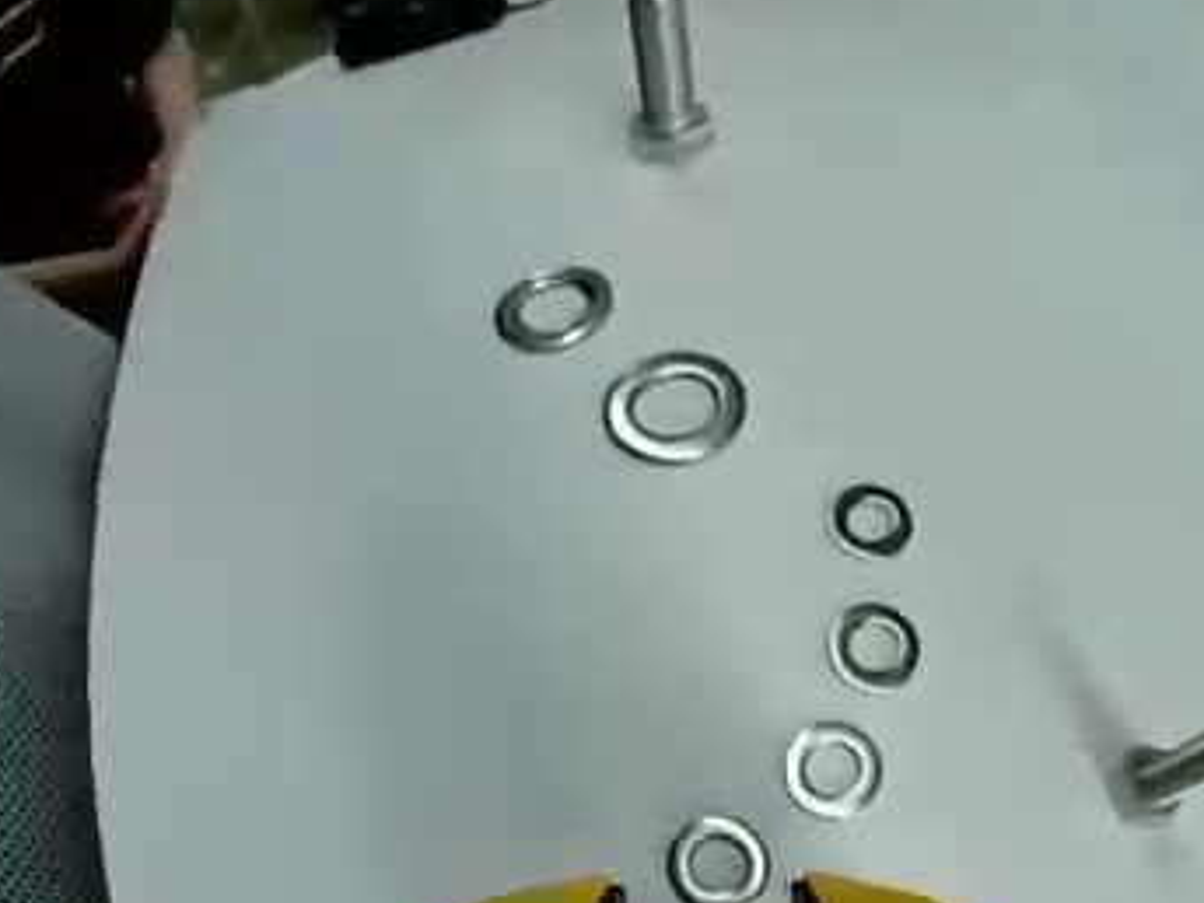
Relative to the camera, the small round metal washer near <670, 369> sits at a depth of 7.8 inches.
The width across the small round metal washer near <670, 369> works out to 1.4 inches.
